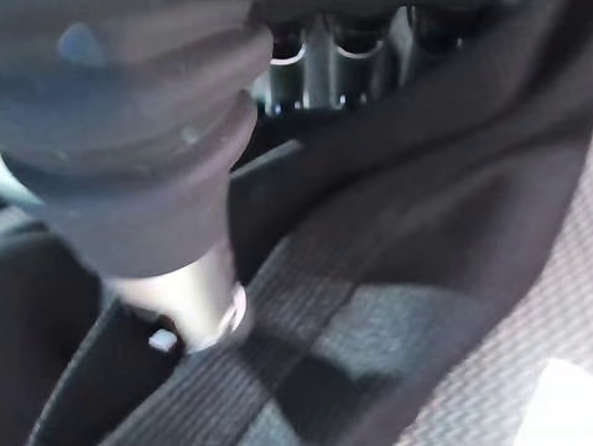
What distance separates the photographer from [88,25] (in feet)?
0.27

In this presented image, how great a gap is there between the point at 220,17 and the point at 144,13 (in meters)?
0.02

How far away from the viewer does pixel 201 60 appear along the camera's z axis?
0.335 feet

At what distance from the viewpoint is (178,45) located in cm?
9.7

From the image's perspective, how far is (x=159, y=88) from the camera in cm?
9.8

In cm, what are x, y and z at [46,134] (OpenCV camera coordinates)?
(-6.2, -2.2, 9.7)

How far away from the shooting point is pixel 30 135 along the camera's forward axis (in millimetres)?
97

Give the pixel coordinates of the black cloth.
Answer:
[407,294]

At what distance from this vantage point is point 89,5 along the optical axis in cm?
8.0

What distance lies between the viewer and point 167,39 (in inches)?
3.68

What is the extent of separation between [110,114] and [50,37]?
0.063 feet

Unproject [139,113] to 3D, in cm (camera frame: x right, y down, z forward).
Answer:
(-3.9, -2.7, 9.8)

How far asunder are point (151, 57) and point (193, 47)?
12 mm

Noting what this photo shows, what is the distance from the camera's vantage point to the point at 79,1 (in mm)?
79
